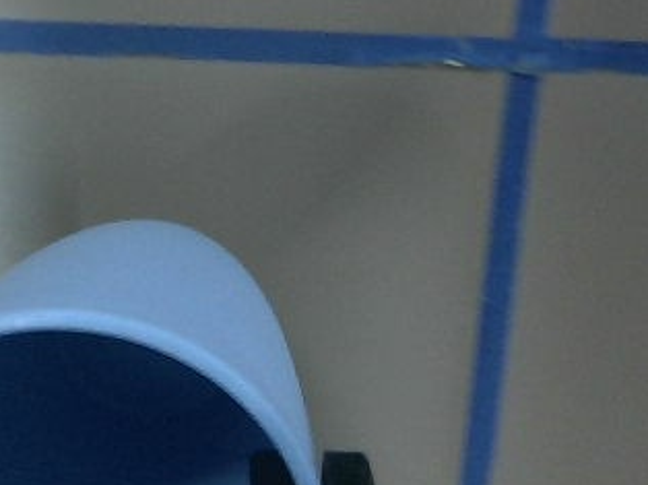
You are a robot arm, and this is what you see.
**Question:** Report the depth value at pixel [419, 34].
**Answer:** about 27.6 cm

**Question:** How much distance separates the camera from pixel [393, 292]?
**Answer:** about 28.9 cm

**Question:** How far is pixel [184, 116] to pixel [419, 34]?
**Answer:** about 7.2 cm

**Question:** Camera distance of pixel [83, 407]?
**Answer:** about 23.6 cm

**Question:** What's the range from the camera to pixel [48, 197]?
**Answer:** about 27.3 cm

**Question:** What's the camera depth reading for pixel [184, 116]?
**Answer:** about 27.3 cm

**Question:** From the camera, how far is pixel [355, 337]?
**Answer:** about 29.1 cm

